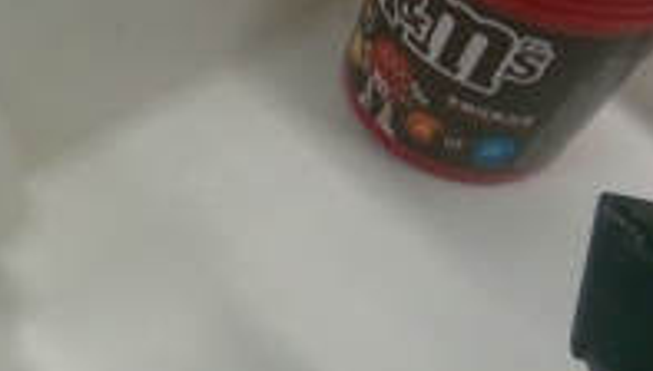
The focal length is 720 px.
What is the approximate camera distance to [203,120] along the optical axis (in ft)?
0.628

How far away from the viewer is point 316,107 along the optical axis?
201mm

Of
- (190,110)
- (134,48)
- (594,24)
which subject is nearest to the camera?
(594,24)

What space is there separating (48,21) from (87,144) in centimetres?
4.4

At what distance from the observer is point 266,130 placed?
194 millimetres

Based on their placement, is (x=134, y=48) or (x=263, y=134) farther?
(x=263, y=134)

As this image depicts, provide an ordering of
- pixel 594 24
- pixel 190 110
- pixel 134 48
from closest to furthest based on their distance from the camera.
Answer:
pixel 594 24, pixel 134 48, pixel 190 110

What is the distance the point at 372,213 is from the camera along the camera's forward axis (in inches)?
7.39

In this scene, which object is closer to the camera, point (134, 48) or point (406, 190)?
point (134, 48)

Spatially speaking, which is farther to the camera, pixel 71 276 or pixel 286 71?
pixel 286 71

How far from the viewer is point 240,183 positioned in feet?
0.604

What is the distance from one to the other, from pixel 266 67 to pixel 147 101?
0.037m

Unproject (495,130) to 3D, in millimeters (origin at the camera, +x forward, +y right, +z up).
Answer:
(177, 38, 13)

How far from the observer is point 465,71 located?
164mm

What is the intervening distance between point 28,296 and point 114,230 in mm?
26

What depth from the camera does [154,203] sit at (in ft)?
0.579

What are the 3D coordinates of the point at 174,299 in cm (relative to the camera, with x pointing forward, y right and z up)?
(16.6, -3.6, -2.7)

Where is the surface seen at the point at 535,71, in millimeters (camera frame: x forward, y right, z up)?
(159, 42, 24)

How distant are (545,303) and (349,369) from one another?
51mm

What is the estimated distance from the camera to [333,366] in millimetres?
166

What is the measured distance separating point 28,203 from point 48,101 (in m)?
0.027

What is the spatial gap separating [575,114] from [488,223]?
3.4cm

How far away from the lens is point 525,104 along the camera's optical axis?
169 mm
